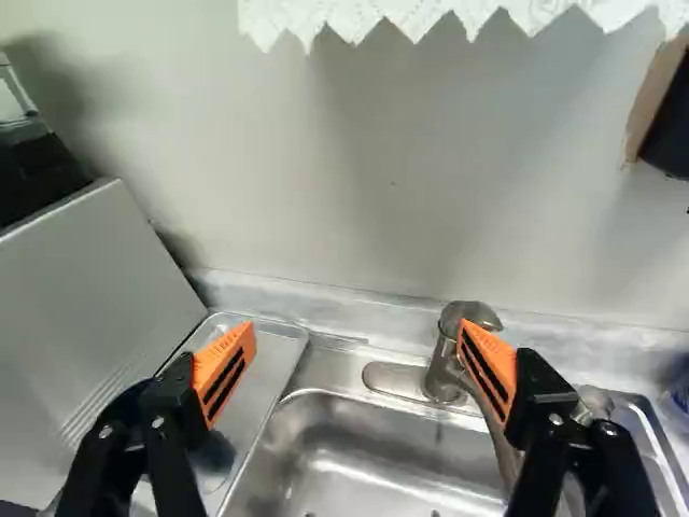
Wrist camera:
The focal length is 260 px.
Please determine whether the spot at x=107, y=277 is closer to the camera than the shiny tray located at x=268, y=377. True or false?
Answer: true
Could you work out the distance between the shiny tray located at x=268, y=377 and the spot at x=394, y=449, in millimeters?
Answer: About 266 mm, straight-line.
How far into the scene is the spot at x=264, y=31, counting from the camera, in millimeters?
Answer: 108 mm.
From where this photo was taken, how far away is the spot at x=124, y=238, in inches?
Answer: It's about 14.7 in away.
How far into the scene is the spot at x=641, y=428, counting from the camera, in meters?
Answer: It's about 0.356 m away.
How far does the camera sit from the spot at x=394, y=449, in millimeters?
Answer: Depth: 473 mm.
